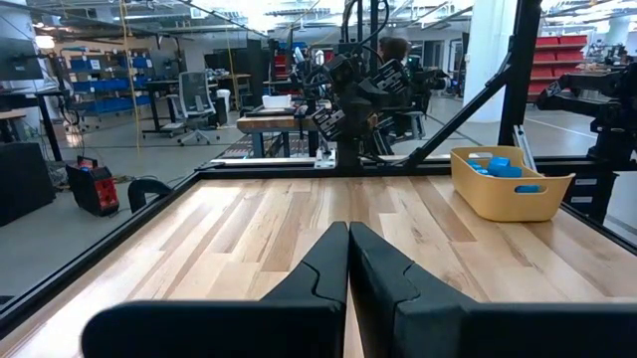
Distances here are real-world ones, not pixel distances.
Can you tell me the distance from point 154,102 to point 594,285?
5.300 m

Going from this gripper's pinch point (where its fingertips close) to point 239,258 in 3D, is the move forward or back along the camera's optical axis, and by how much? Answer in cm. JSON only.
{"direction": "forward", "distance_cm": 33.9}

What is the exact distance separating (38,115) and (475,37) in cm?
547.9

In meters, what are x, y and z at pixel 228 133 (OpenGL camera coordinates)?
(-1.477, 0.769, -5.163)

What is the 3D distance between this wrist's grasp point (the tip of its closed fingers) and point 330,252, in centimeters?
3.0

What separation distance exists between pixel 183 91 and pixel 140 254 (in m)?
4.347

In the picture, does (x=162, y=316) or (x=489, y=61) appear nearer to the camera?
(x=162, y=316)

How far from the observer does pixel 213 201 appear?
0.648 m

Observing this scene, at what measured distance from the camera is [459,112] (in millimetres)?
711

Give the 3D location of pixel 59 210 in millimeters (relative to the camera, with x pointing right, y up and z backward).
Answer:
(-2356, -258, -2873)

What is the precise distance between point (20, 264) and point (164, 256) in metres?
2.412

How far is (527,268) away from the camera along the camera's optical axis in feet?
1.310

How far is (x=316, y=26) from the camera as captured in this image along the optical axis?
4.348m

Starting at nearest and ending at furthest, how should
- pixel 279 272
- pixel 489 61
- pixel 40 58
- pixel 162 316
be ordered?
pixel 162 316 → pixel 279 272 → pixel 40 58 → pixel 489 61

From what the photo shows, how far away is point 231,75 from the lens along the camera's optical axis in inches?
185.96

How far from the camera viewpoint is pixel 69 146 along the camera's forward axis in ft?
13.853

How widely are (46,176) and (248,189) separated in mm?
3343

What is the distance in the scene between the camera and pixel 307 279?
0.067 metres

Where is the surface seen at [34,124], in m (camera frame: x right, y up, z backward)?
(-3.119, 0.621, -3.473)

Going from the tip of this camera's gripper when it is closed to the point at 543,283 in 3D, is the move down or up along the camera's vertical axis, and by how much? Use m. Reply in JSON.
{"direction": "down", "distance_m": 0.099}

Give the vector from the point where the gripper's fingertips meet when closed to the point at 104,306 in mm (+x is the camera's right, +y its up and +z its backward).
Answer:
(-256, -123, -252)

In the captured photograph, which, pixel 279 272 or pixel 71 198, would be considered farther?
pixel 71 198

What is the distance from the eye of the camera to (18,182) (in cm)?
273.7

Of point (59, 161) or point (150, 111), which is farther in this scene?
point (150, 111)

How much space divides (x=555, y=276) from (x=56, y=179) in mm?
4237

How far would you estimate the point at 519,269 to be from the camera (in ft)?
1.298

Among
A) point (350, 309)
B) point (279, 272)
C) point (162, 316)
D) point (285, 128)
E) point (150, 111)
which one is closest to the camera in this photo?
point (162, 316)
